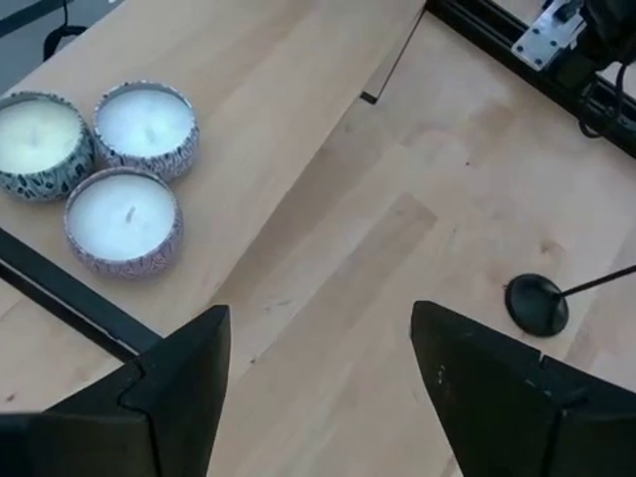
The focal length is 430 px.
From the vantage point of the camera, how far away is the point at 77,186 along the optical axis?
21.7cm

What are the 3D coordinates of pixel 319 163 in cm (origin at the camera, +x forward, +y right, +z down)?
(48.5, 0.1, -8.4)

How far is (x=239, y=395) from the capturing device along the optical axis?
36.8 cm

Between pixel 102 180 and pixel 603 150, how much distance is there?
628 mm

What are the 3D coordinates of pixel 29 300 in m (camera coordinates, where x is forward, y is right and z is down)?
(0.354, -0.254, 0.054)

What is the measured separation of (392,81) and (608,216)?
1.030 feet

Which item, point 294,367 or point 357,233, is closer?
point 294,367

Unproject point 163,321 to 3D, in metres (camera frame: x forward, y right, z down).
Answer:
(0.236, -0.088, 0.047)

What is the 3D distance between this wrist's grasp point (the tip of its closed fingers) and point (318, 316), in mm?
309

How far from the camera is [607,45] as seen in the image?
55.6 cm

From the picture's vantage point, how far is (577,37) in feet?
1.95

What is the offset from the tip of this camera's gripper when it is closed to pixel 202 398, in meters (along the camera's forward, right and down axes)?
(-0.031, -0.022, 0.010)

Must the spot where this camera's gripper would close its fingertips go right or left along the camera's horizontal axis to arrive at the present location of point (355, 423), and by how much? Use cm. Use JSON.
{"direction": "right", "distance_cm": 3.3}

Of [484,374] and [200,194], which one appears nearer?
[484,374]

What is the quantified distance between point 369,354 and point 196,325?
0.34m

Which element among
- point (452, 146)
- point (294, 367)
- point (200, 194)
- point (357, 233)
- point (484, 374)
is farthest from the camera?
point (452, 146)

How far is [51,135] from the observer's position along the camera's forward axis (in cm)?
23.0

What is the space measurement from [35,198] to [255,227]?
5.08 inches

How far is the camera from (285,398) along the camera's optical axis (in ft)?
1.24

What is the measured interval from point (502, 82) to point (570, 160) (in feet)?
0.45

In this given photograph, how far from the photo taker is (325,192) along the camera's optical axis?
0.47 m

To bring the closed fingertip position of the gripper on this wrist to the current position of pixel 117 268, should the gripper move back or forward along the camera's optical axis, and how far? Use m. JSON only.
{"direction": "forward", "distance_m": 0.100}

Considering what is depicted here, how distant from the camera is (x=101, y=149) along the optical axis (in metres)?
0.24

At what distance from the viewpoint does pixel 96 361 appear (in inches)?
13.74

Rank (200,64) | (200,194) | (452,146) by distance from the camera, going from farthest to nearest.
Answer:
(452,146)
(200,64)
(200,194)

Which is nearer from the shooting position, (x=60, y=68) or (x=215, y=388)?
(x=215, y=388)

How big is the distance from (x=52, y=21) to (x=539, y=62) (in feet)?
5.46
